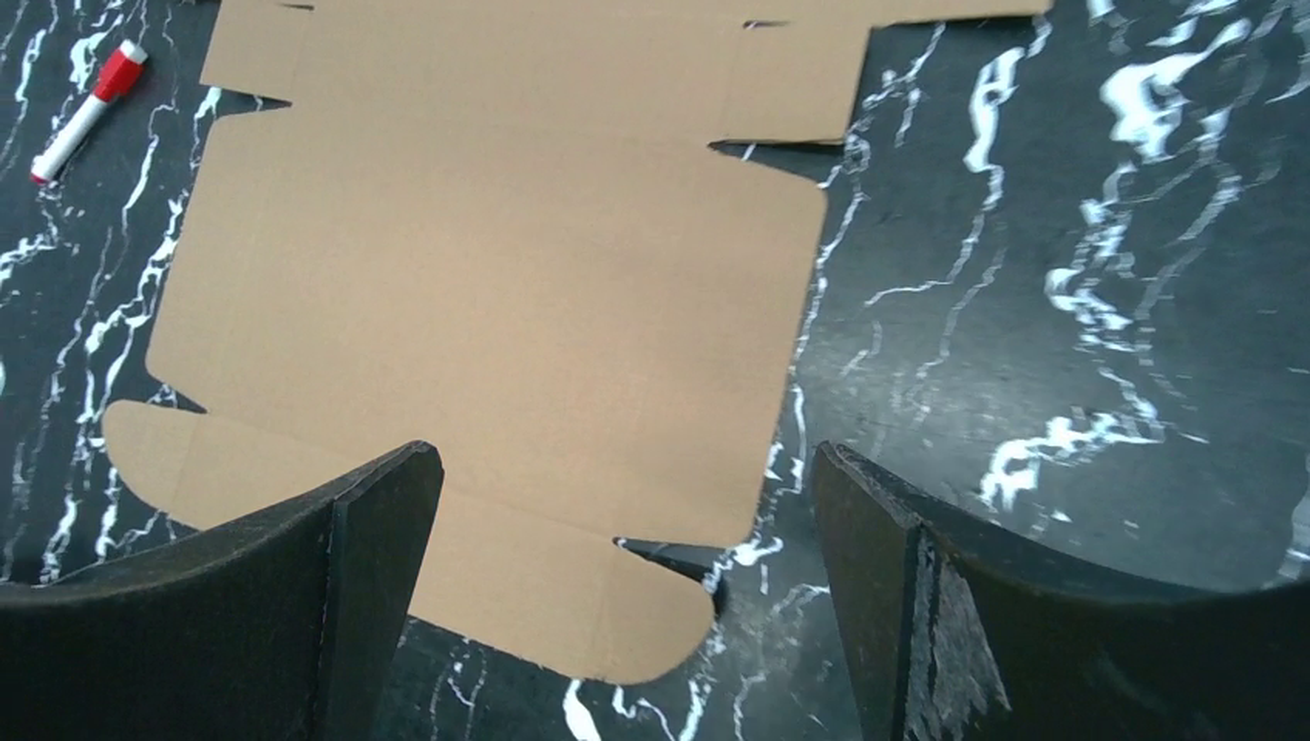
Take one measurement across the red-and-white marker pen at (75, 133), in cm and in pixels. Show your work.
Actual size ≈ 11.1 cm
Endpoints: (39, 182), (139, 47)
Size in pixels = √((139 − 39)² + (182 − 47)²) = 168 px
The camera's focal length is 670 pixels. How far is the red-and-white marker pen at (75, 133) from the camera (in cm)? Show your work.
Distance = focal length × actual size / size in pixels = 670 × 11.1 / 168 = 44.3 cm
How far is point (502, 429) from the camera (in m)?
0.313
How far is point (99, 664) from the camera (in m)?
0.057
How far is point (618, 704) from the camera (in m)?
0.283
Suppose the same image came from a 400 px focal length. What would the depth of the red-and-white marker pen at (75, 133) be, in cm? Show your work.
Distance = focal length × actual size / size in pixels = 400 × 11.1 / 168 = 26.4 cm
